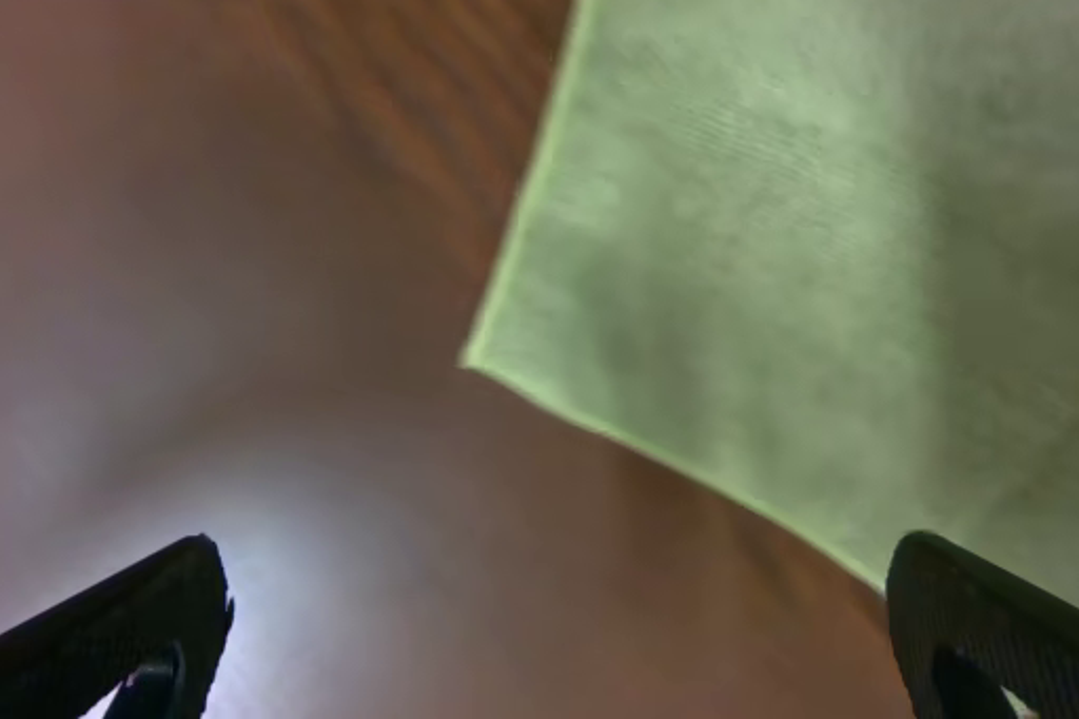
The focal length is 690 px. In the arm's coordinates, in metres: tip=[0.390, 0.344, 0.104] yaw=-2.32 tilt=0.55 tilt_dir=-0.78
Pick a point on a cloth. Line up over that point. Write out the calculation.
Cloth: pixel (854, 283)
Where the gripper would land: (538, 497)
Offset right in the image ≈ 0.097 m
Offset up in the image ≈ 0.066 m
Image right, in the arm's axes = (cos(yaw), sin(yaw)) = (cos(-2.32), sin(-2.32)) = (-0.681, -0.732)
Image up, in the arm's axes = (-sin(yaw), cos(yaw)) = (0.732, -0.681)
Move = offset right · image right + offset up · image up = 0.097 · (-0.681, -0.732) + 0.066 · (0.732, -0.681) = (-0.018, -0.116) m
Target = tip + move = (0.390, 0.344) + (-0.018, -0.116) = (0.372, 0.228) m
Distance to move = √((-0.018)² + (-0.116)²) = 0.117 m
Lined up already (within 0.02 m)? 0.117 ≥ 0.02, so no
